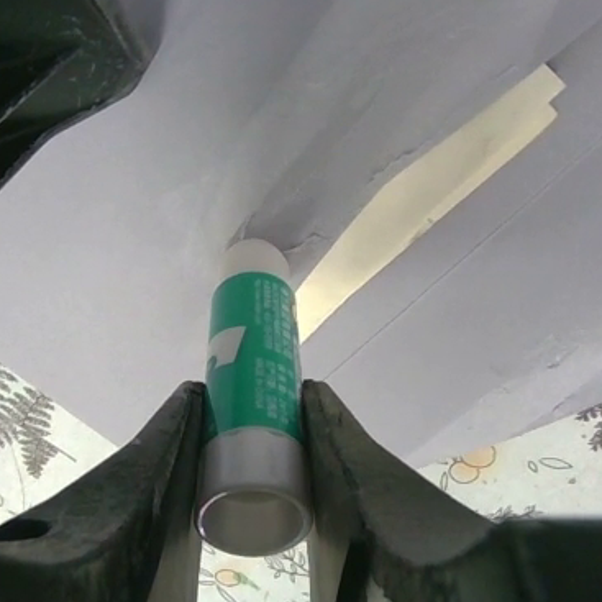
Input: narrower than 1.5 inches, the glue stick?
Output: yes
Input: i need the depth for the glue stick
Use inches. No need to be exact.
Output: About 4 inches.
